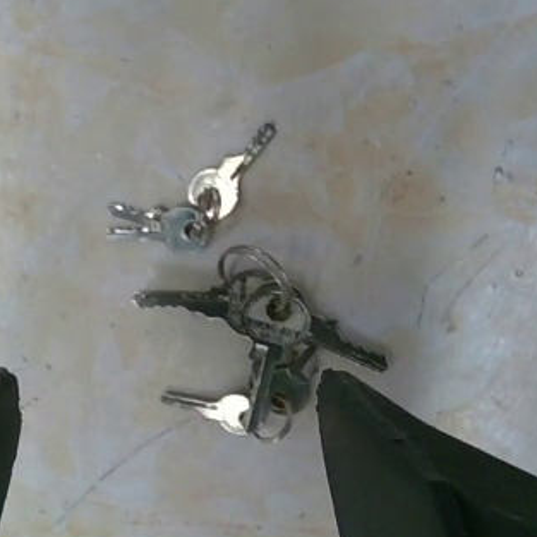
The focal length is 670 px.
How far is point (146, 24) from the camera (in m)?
0.19
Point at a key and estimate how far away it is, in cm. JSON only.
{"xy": [213, 189], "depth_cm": 19.3}
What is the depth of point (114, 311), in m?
0.21
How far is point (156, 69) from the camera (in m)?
0.19
